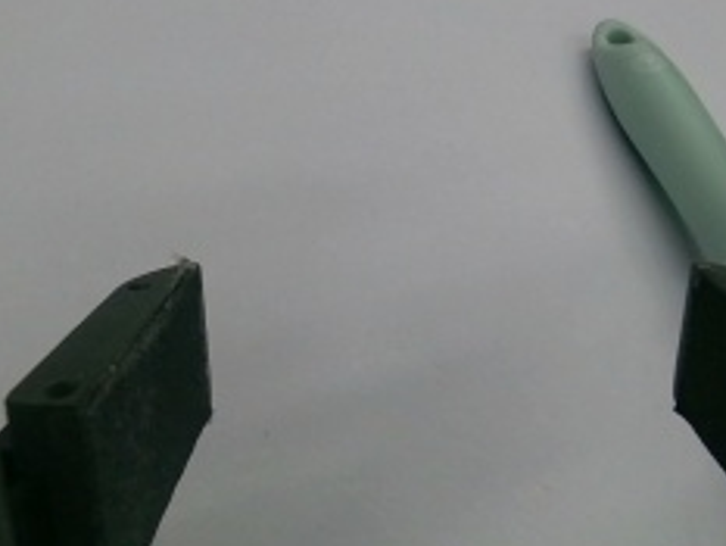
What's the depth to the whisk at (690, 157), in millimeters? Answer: 201 millimeters
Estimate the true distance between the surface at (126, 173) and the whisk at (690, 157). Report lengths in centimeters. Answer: 16.7 centimeters
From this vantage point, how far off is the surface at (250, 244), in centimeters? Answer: 18.6 centimeters
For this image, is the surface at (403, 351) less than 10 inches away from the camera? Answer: Yes
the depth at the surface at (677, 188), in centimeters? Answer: 20.0 centimeters
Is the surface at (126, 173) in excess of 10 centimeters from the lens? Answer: Yes
